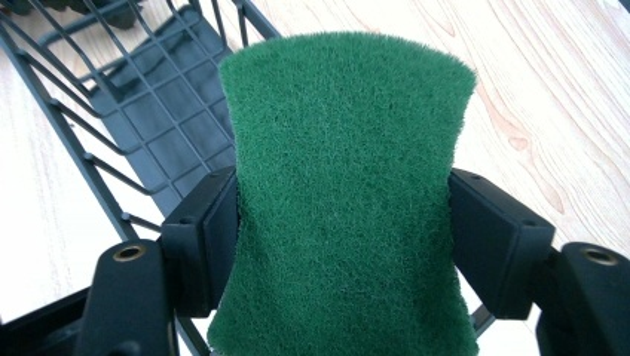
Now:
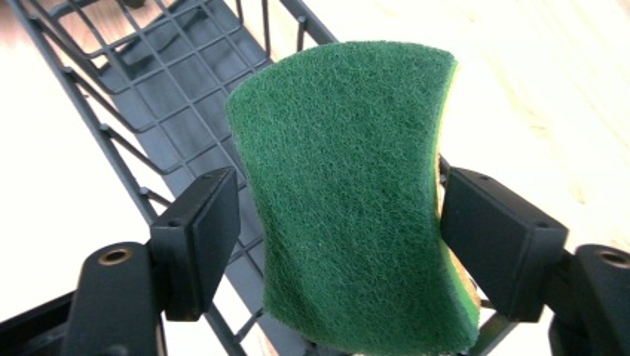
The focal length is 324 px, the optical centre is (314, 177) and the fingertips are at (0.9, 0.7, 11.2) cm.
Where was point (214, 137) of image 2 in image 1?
[199, 157]
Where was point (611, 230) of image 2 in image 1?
[591, 235]
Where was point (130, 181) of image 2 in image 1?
[111, 208]
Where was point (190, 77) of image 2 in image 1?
[177, 98]
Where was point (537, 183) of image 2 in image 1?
[517, 192]
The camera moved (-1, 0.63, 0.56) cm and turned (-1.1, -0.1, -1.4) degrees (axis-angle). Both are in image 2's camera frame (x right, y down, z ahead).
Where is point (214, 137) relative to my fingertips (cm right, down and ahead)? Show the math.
Same point in image 1: (199, 157)
Lens distortion: small
Without the rotation = (199, 157) rotated by (1.1, 0.1, 1.4) degrees = (200, 148)
Shift in x = 200 - 214 = -14 px
Pixels from centre = 200 - 314 = -114 px
Depth = (focal length * move right - pixels from centre * move ahead) / shift = (324 * (-1) - (-114) * 0.56) / (-14) = (-324 - (-63.84)) / (-14) = -260.16 / (-14) = 18.6 cm
Right of the camera = (x - centre x) * depth / focal length = (214 - 314) * 18.6 / 324 = -5.7 cm
Down from the camera = (y - centre y) * depth / focal length = (137 - 177) * 18.6 / 324 = -2.3 cm
From the fingertips = (right, down, depth) - fingertips = (-5.7, -2.3, 18.6) - (0.9, 0.7, 11.2) = (-6.6, -3.0, 7.4) cm
Between the fingers? no
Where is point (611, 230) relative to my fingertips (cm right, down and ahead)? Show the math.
Same point in image 1: (591, 235)
Lens distortion: small
Without the rotation = (591, 235) rotated by (1.1, 0.1, 1.4) degrees = (590, 235)
Shift in x = 590 - 611 = -21 px
Pixels from centre = 590 - 314 = 276 px
Depth = (focal length * move right - pixels from centre * move ahead) / shift = (324 * (-1) - 276 * 0.56) / (-21) = (-324 - 154.56) / (-21) = -478.56 / (-21) = 22.8 cm
Right of the camera ~ 21.1 cm
Down from the camera ~ 3.8 cm
From the fingertips = (right, down, depth) - fingertips = (21.1, 3.8, 22.8) - (0.9, 0.7, 11.2) = (20.2, 3.1, 11.6) cm
Between the fingers? no
